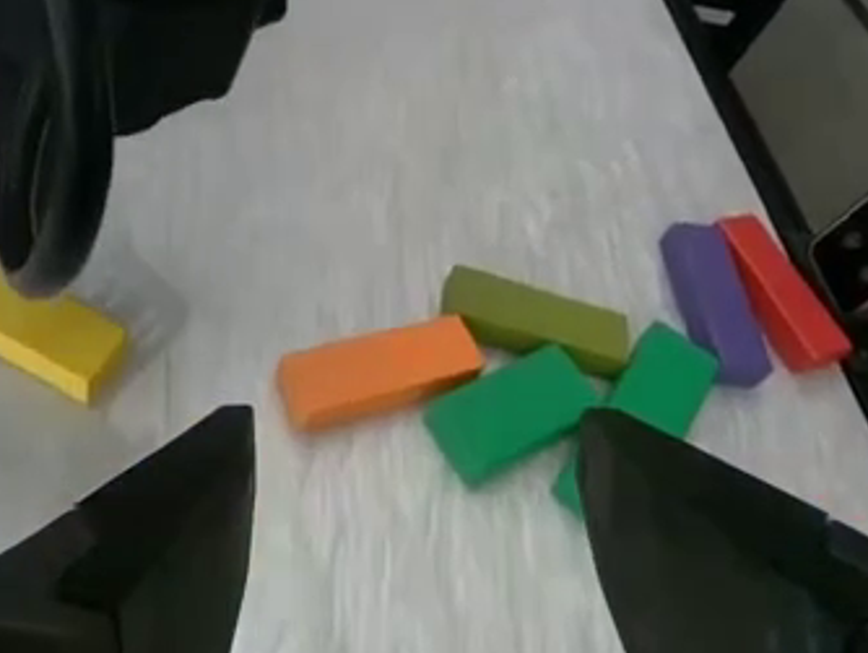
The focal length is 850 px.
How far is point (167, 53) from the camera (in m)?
0.18
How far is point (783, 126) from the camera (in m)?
1.97
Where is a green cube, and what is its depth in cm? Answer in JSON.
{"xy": [663, 386], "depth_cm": 31.7}
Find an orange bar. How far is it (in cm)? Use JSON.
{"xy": [375, 373], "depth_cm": 29.2}
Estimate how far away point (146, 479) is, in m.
0.08
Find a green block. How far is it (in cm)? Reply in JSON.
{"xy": [521, 318], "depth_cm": 32.1}
